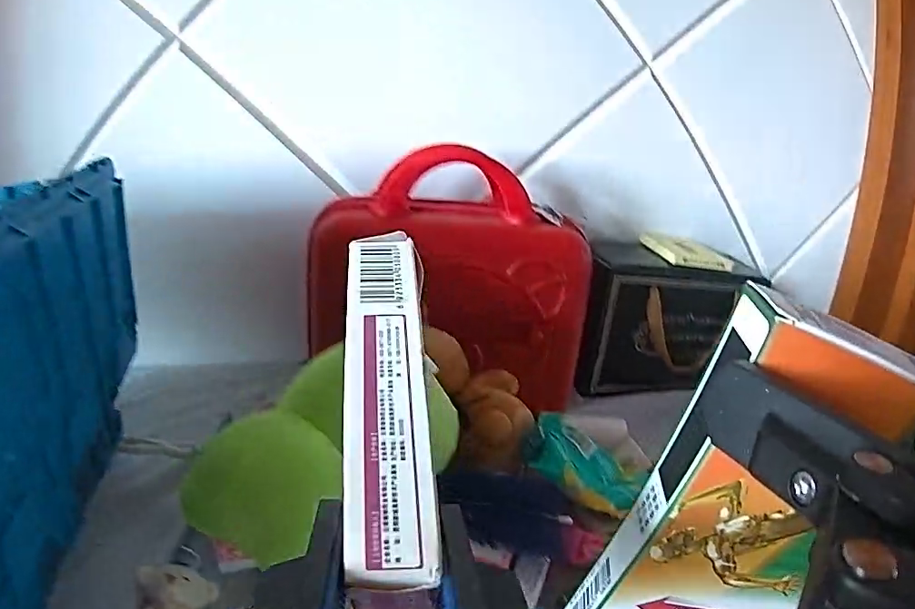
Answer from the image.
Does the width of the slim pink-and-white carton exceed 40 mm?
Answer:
no
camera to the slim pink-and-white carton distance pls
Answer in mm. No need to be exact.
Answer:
122 mm
